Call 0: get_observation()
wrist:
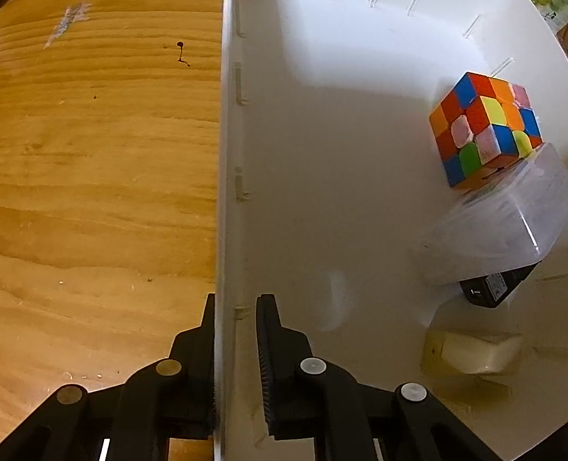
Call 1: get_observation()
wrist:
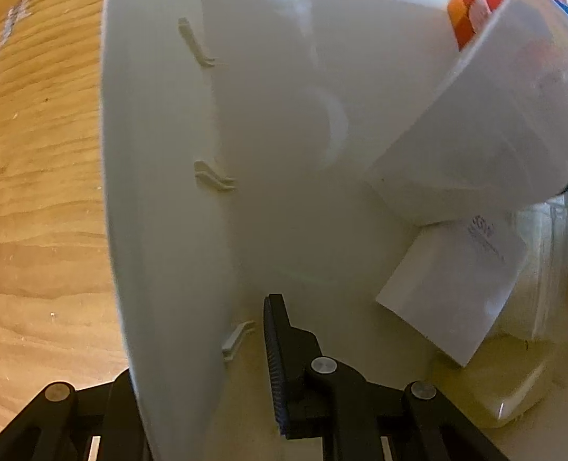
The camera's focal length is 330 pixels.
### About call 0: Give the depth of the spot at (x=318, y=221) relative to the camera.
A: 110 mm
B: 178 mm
B: 178 mm

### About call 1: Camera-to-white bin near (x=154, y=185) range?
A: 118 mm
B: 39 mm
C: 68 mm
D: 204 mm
C: 68 mm

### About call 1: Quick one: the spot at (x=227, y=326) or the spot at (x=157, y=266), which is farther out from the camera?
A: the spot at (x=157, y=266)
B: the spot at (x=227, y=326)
B: the spot at (x=227, y=326)

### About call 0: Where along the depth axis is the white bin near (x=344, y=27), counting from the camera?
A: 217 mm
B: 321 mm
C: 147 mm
A: 217 mm

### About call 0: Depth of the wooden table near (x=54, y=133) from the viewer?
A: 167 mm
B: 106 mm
A: 167 mm

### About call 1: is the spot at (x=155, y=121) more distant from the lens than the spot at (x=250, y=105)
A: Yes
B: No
B: No

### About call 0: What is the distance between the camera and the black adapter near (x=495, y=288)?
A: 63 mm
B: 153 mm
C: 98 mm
B: 153 mm

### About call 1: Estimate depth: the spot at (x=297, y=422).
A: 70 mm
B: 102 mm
A: 70 mm

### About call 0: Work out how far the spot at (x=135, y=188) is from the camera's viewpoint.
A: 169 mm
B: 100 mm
A: 169 mm

